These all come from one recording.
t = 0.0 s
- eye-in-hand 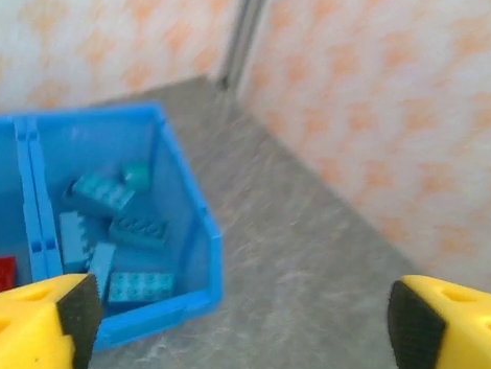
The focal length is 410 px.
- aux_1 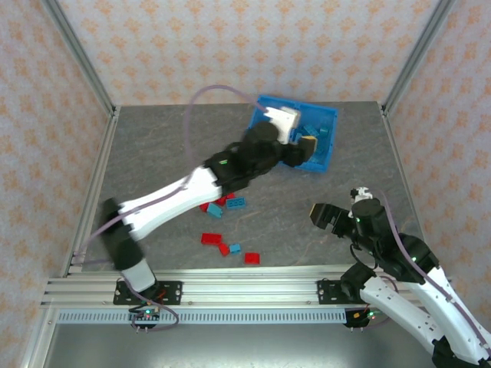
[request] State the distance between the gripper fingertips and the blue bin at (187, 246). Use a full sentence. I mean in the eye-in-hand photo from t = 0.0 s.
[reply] Distance from the claw tips to the blue bin at (187, 246) is estimated at 364 mm.
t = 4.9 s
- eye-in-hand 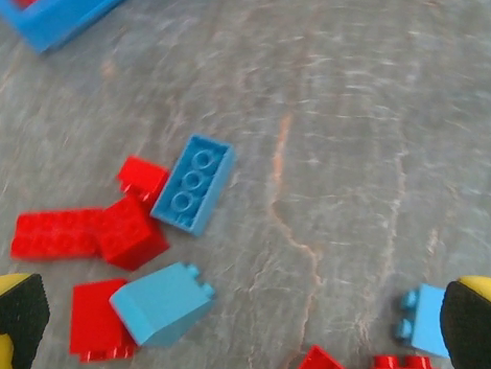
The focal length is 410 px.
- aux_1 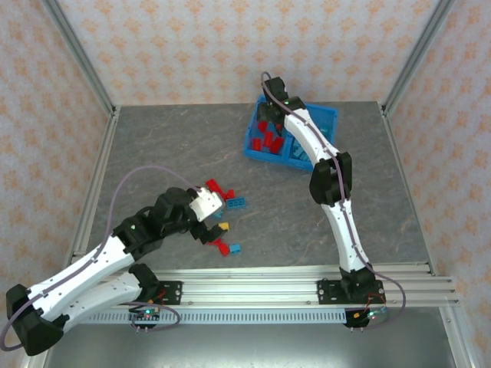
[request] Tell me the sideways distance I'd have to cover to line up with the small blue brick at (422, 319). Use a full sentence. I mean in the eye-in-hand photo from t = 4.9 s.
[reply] With respect to the gripper tips, the lateral displacement of the small blue brick at (422, 319) is 91 mm to the right.
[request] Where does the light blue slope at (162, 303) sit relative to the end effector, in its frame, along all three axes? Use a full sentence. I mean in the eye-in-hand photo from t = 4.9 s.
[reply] Along the gripper's own axes, the light blue slope at (162, 303) is offset from the fingertips by 45 mm to the left, 106 mm down and 94 mm forward.
